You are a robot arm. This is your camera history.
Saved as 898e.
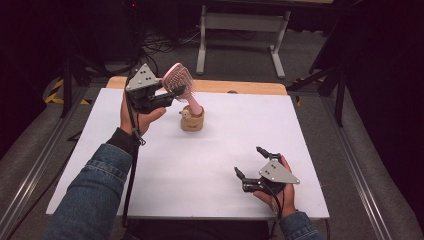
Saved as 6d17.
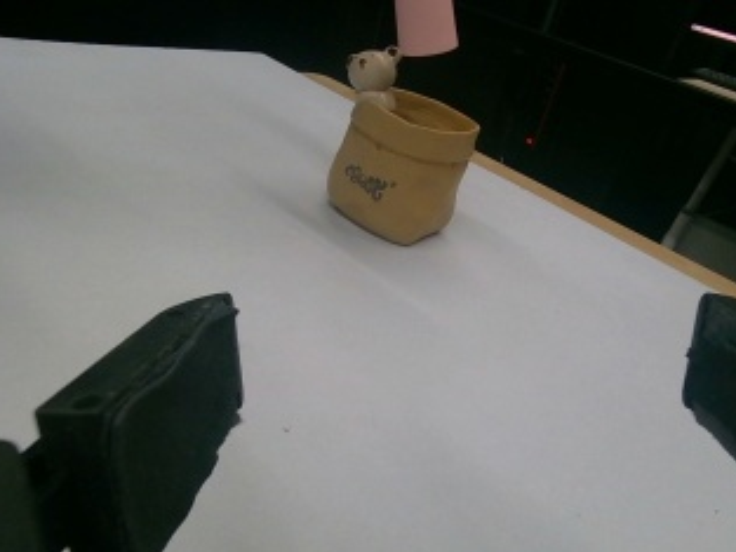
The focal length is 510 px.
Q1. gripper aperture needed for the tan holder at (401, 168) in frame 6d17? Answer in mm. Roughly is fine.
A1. roughly 76 millimeters

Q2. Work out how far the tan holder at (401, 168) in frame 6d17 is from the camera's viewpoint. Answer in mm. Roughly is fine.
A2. roughly 299 millimeters

